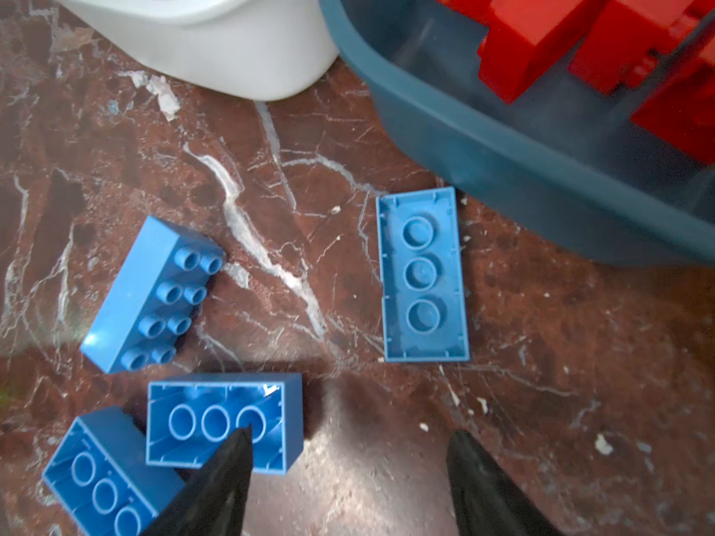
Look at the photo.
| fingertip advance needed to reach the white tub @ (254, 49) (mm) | 79 |
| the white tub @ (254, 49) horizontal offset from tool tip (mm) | left: 33 |
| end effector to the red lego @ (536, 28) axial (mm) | 61 |
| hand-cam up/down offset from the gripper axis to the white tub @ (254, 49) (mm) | up: 106 |
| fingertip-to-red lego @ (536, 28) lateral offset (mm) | right: 65 |
